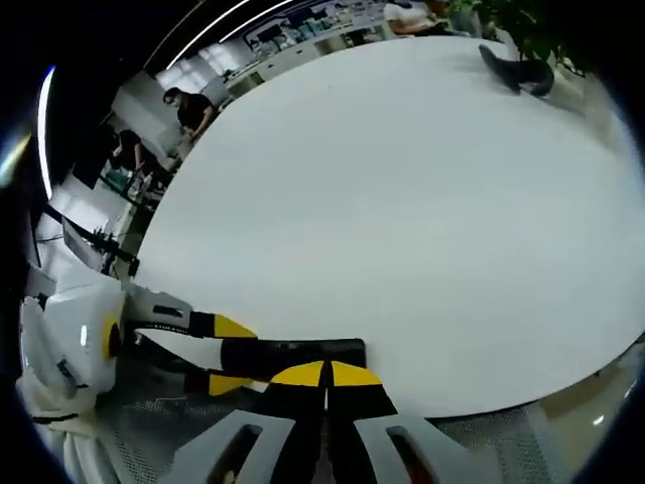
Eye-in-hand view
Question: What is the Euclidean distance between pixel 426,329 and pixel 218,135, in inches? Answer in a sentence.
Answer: Going straight from pixel 426,329 to pixel 218,135 covers 31.6 inches.

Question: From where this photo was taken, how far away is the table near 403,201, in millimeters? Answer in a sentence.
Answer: Seen from the camera, the table near 403,201 lies at a depth of 191 millimeters.

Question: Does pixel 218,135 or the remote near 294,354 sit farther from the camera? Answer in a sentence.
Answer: Between pixel 218,135 and the remote near 294,354, the one lying at greater depth is pixel 218,135.

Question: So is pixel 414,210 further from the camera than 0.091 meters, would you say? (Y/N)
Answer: Y

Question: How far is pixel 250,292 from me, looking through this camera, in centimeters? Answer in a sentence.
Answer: From the lens, pixel 250,292 is about 22.5 centimeters away.

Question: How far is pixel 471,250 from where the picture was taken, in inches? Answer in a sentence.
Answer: The z-distance from the camera to pixel 471,250 is 5.8 inches.

